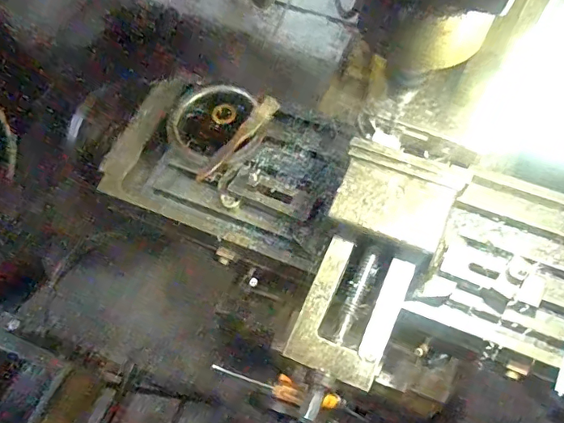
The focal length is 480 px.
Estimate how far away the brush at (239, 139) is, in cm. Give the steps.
Edge pixels: (275, 99), (204, 181)
True size across the line of sight: about 14.8 cm
Size in pixels = sqrt((275 - 204)^2 + (181 - 99)^2) = 108 px
Depth = focal length * true size / size in pixels = 480 * 14.8 / 108 = 65.8 cm
